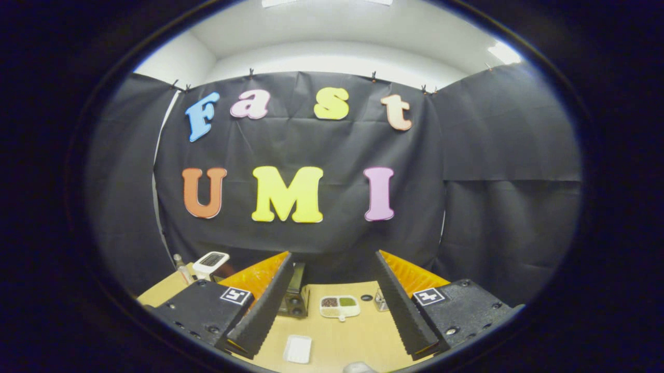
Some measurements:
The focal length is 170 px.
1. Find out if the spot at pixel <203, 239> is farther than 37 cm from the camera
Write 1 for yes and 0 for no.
1
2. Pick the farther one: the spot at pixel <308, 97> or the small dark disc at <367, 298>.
In terms of distance to the camera, between the spot at pixel <308, 97> and the small dark disc at <367, 298> the larger belongs to the spot at pixel <308, 97>.
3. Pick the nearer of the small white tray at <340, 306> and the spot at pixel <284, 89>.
Comparing the small white tray at <340, 306> with the spot at pixel <284, 89>, the nearer to the camera is the small white tray at <340, 306>.
